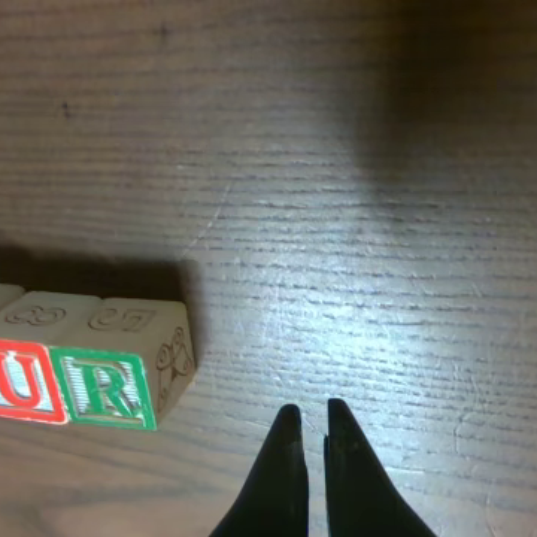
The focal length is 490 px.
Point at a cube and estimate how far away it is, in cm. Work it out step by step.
Location: (124, 364)
Endpoints: (54, 363), (194, 363)
Apparent span = 194 - 54 = 140 px
True span ~ 4.2 cm
Distance from the camera = focal length * true span / apparent span = 490 * 4.2 / 140 = 14.7 cm
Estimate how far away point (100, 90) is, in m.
0.134
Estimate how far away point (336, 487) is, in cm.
6.4
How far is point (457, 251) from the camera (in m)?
0.132
